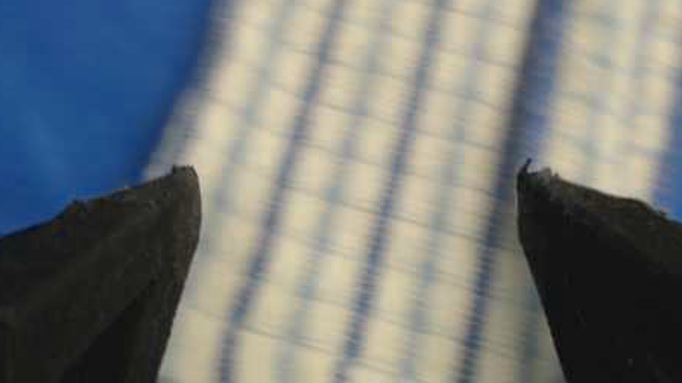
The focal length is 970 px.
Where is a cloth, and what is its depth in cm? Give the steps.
Location: (459, 0)
Edges: (211, 43), (668, 158)
Size in pixels = sqrt((668 - 211)**2 + (158 - 43)**2) = 471 px
Actual size ~ 13.0 cm
Depth = focal length * actual size / size in pixels = 970 * 13.0 / 471 = 26.8 cm
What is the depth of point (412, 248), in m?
0.248
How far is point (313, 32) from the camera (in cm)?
27.1
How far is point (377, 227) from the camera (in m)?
0.249
